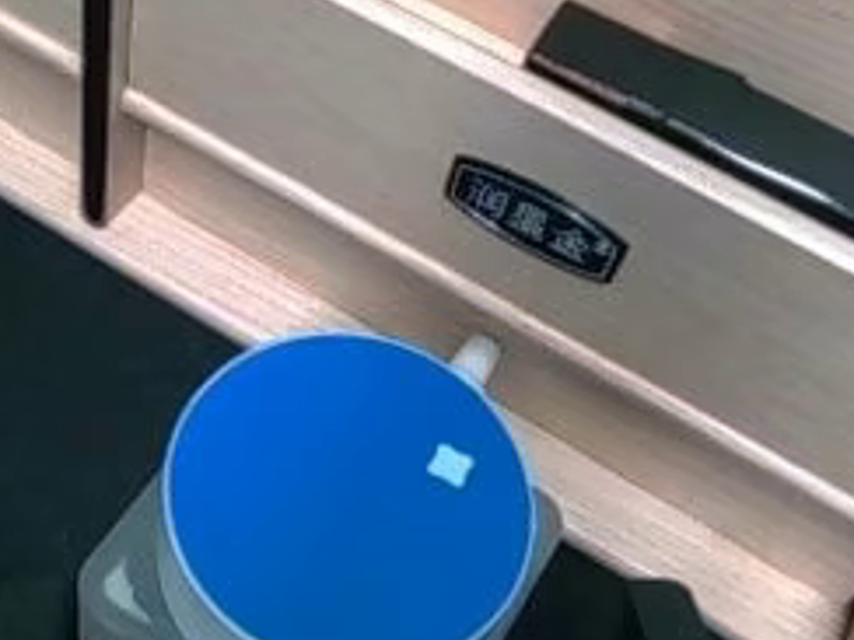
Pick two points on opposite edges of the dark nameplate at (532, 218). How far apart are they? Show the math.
True size ~ 3.0 cm
Opposite edges: (452, 170), (617, 269)
Size in pixels = sqrt((617 - 452)**2 + (269 - 170)**2) = 192 px
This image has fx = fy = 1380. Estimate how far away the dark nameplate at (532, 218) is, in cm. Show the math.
Depth = focal length * true size / size in pixels = 1380 * 3.0 / 192 = 21.6 cm
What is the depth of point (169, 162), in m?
0.271
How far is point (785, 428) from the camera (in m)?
0.215
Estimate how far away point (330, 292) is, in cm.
27.0
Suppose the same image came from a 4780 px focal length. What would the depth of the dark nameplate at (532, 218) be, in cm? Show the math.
Depth = focal length * true size / size in pixels = 4780 * 3.0 / 192 = 74.7 cm
